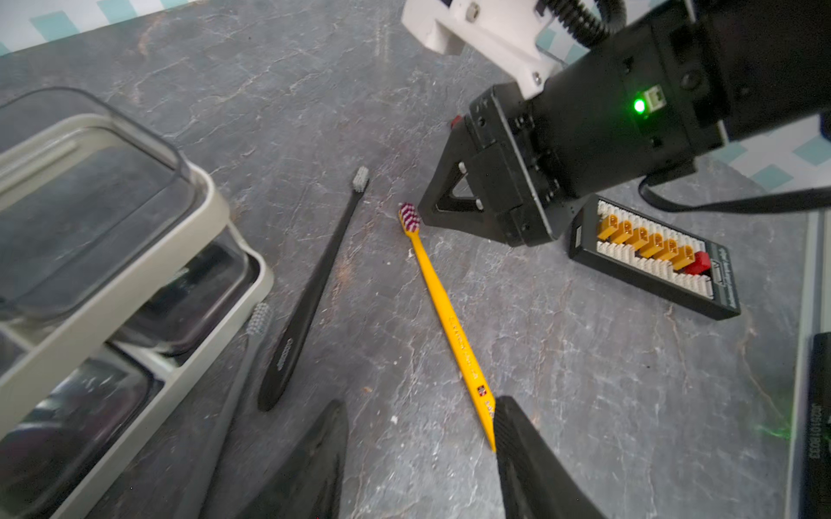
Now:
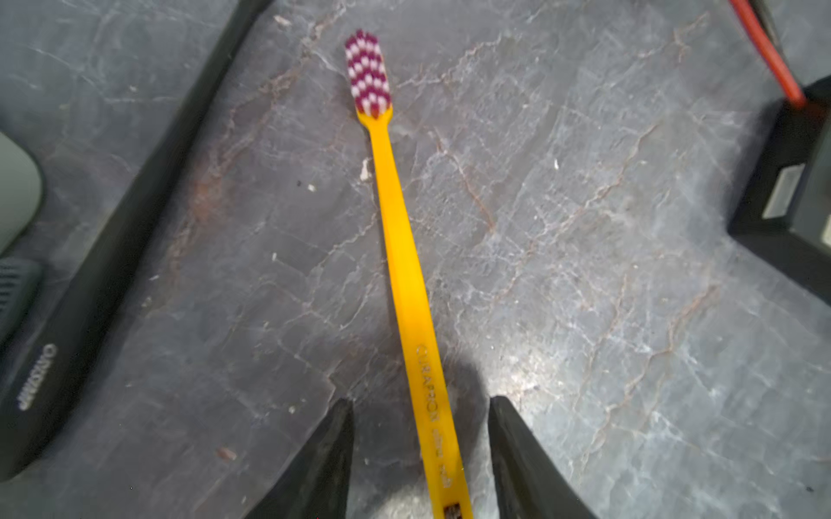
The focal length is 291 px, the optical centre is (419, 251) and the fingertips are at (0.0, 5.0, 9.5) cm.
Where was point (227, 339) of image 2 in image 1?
[360, 333]
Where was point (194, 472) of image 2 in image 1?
[352, 401]
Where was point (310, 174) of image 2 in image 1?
[387, 258]
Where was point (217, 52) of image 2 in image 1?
[344, 217]
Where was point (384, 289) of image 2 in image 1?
[428, 301]
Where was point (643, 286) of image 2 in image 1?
[541, 284]
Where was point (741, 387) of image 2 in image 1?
[598, 323]
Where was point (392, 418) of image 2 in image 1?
[443, 360]
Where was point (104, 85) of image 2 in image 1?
[296, 234]
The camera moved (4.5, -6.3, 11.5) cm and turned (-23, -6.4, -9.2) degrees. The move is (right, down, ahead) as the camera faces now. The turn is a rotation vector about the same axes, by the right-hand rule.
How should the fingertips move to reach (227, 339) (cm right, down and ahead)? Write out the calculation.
Match in image 1: (360, 333)
Lens distortion: small
Corrected for the turn = (360, 333) rotated by (23, 6.4, 9.2) degrees = (392, 206)
Shift in x = 392 - 227 = 165 px
Pixels from centre = 392 - 419 = -27 px
Depth = (focal length * move right - pixels from centre * move ahead) / shift = (291 * 4.5 - (-27) * 11.5) / 165 = (1309.5 - (-310.5)) / 165 = 1620 / 165 = 9.8 cm
Right of the camera ~ -6.5 cm
Down from the camera ~ 2.8 cm
Offset = (right, down, depth) - fingertips = (-6.5, 2.8, 9.8) - (0.0, 5.0, 9.5) = (-6.5, -2.2, 0.3) cm
Between the fingers? no
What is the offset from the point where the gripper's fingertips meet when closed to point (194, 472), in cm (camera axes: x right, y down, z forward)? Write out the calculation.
Match in image 1: (352, 401)
Lens distortion: small
Corrected for the turn = (352, 401) rotated by (23, 6.4, 9.2) degrees = (379, 263)
Shift in y = 263 - 472 = -209 px
Pixels from centre = 263 - 251 = 12 px
Depth = (focal length * move down - pixels from centre * move ahead) / shift = (291 * (-6.3) - 12 * 11.5) / (-209) = (-1833.3 - 138) / (-209) = -1971.3 / (-209) = 9.4 cm
Right of the camera ~ -7.3 cm
Down from the camera ~ 6.7 cm
Offset = (right, down, depth) - fingertips = (-7.3, 6.7, 9.4) - (0.0, 5.0, 9.5) = (-7.3, 1.7, -0.1) cm
Between the fingers? no
